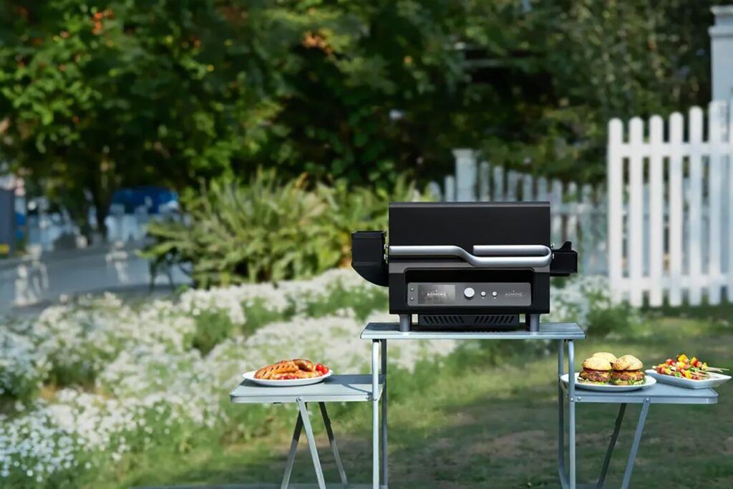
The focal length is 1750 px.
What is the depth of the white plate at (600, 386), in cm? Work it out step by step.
Endpoints: (560, 381), (655, 384)
True size ≈ 35.9 cm
Apparent size = √((655 - 560)² + (384 - 381)²) = 95 px
Distance from the camera = focal length × true size / apparent size = 1750 × 35.9 / 95 = 661.3 cm
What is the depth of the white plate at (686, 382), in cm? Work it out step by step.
Endpoints: (646, 373), (731, 377)
True size ≈ 32.7 cm
Apparent size = √((731 - 646)² + (377 - 373)²) = 85 px
Distance from the camera = focal length × true size / apparent size = 1750 × 32.7 / 85 = 673.2 cm
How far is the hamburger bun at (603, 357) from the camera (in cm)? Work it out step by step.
Endpoints: (593, 353), (616, 360)
True size ≈ 9.4 cm
Apparent size = √((616 - 593)² + (360 - 353)²) = 24 px
Distance from the camera = focal length × true size / apparent size = 1750 × 9.4 / 24 = 685.4 cm
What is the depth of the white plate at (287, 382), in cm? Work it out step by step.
Endpoints: (241, 377), (331, 375)
True size ≈ 35.2 cm
Apparent size = √((331 - 241)² + (377 - 375)²) = 90 px
Distance from the camera = focal length × true size / apparent size = 1750 × 35.2 / 90 = 684.4 cm
